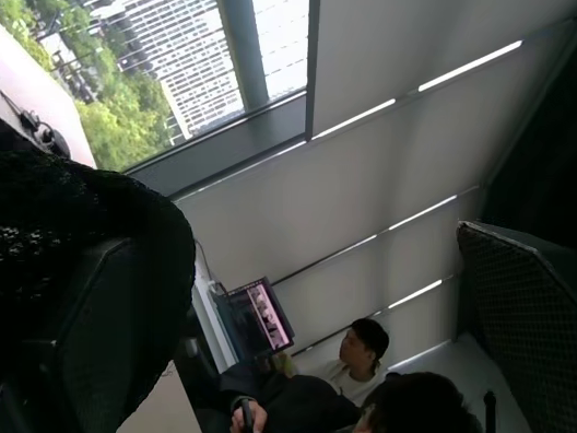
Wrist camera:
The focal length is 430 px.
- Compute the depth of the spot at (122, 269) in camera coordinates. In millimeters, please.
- 82 mm
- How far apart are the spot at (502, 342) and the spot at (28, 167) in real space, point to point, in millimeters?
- 107 mm
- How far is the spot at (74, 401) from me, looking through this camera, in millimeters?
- 63 mm
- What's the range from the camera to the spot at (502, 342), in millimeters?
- 89 mm
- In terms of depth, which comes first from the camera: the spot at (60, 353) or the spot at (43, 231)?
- the spot at (60, 353)
